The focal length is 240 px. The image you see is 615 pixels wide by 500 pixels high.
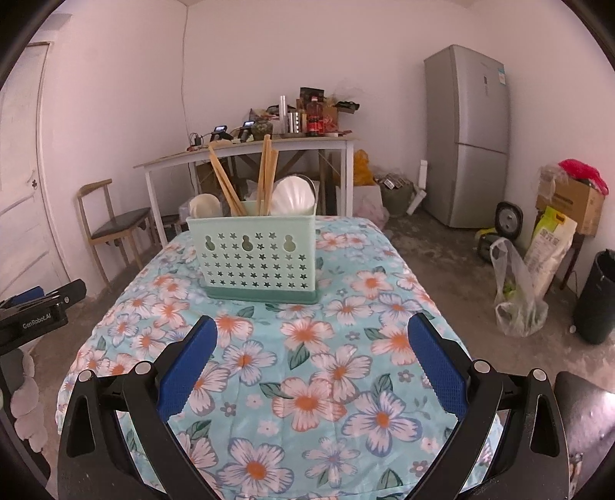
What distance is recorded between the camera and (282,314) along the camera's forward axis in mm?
322

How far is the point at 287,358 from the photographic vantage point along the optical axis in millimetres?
253

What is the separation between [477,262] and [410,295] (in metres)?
1.380

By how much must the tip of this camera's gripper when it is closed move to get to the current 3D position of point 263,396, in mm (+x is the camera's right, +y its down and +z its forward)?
(-53, 110, 76)

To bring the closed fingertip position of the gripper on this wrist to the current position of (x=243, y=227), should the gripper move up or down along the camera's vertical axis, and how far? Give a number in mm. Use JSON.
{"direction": "up", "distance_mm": 70}

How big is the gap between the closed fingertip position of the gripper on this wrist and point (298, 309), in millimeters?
208

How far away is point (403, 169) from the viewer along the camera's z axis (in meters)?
2.112

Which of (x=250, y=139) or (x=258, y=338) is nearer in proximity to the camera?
(x=258, y=338)

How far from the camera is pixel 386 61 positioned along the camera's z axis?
5.352ft

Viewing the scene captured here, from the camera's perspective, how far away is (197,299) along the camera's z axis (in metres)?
0.343

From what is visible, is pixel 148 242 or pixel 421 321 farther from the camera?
pixel 148 242

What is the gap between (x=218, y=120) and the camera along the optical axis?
195.4cm

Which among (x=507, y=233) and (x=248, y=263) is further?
(x=507, y=233)

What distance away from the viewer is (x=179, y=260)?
1.474 feet

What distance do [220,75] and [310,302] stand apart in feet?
8.195

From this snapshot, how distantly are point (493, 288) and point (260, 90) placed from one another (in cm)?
244.9

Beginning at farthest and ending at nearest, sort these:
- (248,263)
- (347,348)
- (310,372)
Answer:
(248,263) > (347,348) > (310,372)

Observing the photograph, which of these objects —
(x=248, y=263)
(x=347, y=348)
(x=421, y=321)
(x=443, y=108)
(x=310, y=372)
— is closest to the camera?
(x=421, y=321)

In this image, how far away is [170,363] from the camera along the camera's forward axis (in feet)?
0.214

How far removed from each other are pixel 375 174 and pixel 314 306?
2.061 m

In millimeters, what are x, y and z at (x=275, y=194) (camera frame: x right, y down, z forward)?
(-47, -70, 276)

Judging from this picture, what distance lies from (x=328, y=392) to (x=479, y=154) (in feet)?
6.722

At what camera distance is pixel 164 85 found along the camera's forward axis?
59.97 inches

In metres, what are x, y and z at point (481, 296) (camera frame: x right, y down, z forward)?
(0.904, 0.236, 1.030)

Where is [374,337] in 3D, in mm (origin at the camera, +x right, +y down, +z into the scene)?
(76, 107, 276)

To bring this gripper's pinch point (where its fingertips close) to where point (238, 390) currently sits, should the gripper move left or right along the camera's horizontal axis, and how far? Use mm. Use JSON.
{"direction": "left", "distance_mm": 81}

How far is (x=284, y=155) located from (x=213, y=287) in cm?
186.5
